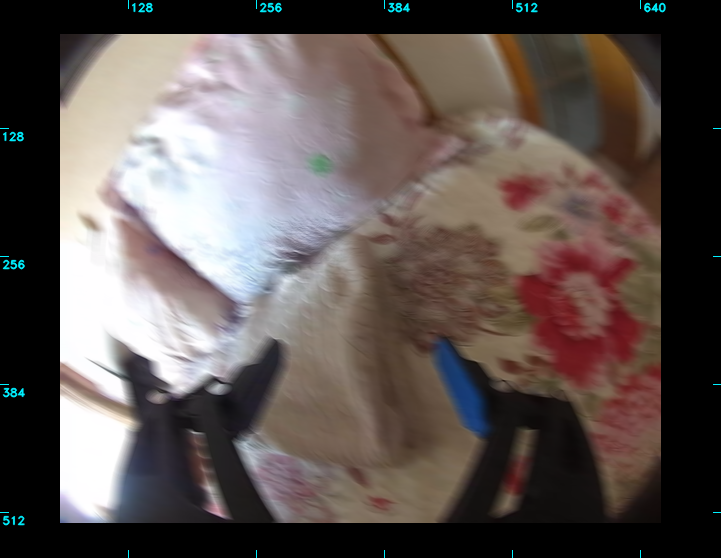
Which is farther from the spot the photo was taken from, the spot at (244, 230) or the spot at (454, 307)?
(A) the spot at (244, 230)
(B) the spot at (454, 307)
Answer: (A)
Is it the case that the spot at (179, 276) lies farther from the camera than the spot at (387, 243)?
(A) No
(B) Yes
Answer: (B)
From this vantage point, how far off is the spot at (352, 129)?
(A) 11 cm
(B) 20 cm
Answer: (B)
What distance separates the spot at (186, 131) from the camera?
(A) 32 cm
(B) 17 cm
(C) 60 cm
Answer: (B)
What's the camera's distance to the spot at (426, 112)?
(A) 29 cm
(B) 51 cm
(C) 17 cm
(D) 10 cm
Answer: (A)
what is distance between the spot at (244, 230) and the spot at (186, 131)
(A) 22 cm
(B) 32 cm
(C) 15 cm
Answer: (C)
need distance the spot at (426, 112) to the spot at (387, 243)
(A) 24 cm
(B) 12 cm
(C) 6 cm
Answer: (A)
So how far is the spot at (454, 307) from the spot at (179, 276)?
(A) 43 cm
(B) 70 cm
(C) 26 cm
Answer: (A)
